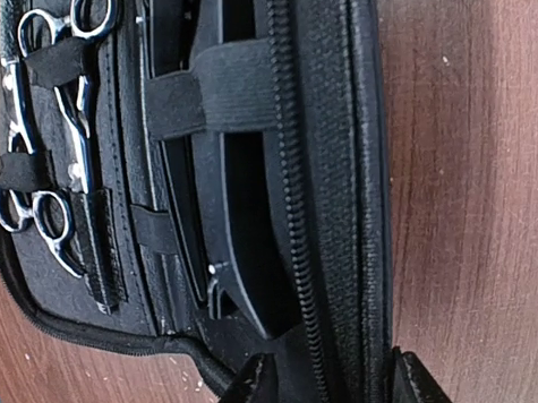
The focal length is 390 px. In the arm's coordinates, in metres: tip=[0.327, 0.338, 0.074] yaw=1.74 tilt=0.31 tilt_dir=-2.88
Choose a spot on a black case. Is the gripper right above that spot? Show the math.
Black case: at (276, 303)
Spot straight below the gripper: (332, 370)
Offset right in the picture ≈ -0.014 m
Offset up in the picture ≈ 0.022 m
Picture right, in the arm's axes = (cos(yaw), sin(yaw)) = (cos(1.74), sin(1.74)) = (-0.168, 0.986)
Picture up, in the arm's axes = (-sin(yaw), cos(yaw)) = (-0.986, -0.168)
Move = offset right × picture right + offset up × picture up = -0.014 × (-0.168, 0.986) + 0.022 × (-0.986, -0.168) = (-0.019, -0.018) m
Goal = tip + move = (0.327, 0.338) + (-0.019, -0.018) = (0.308, 0.320) m
Length of the move = √((-0.019)² + (-0.018)²) = 0.026 m
Lined up (within 0.02 m)? 0.026 ≥ 0.02, so no
